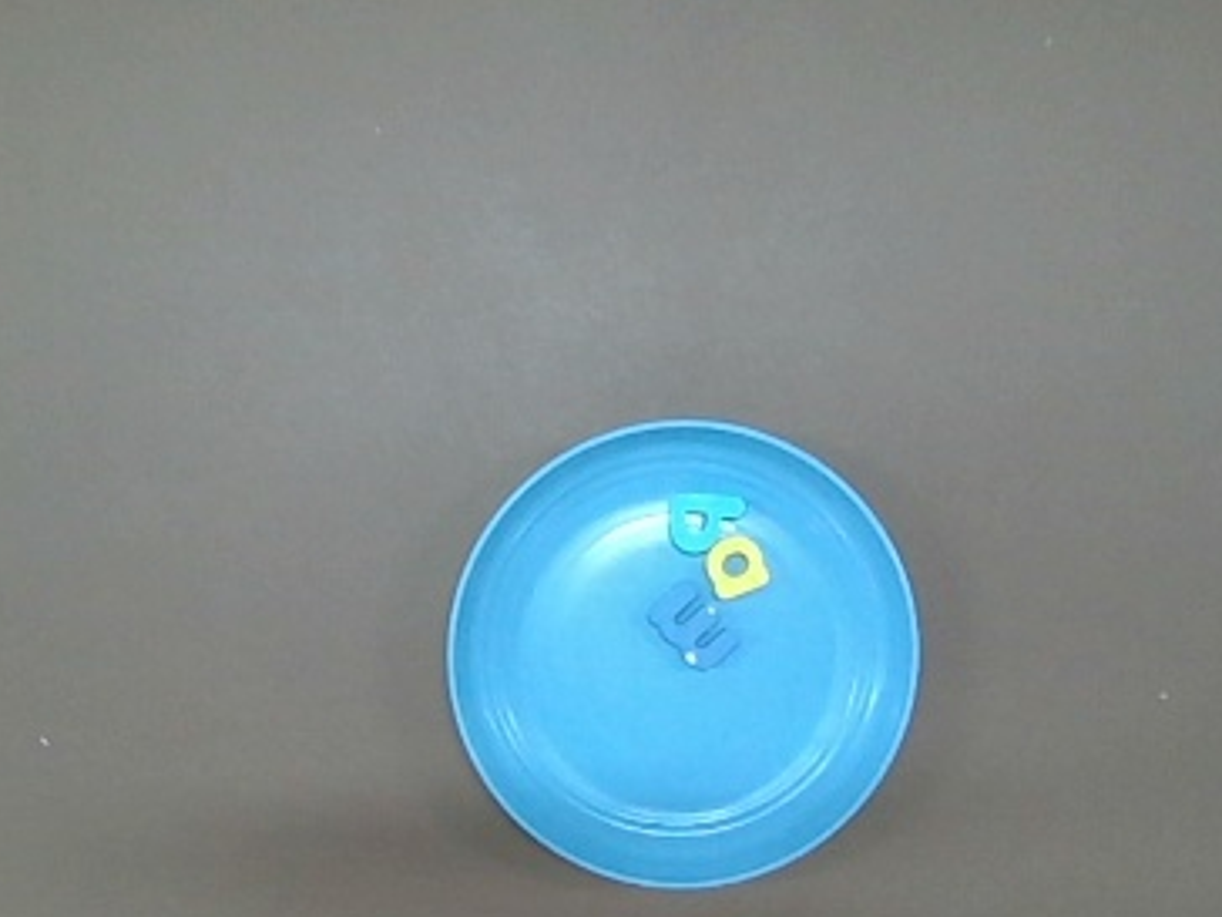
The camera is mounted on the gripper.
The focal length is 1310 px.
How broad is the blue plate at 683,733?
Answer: ~19.7 centimeters
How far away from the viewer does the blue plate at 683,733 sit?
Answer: ~56.5 centimeters
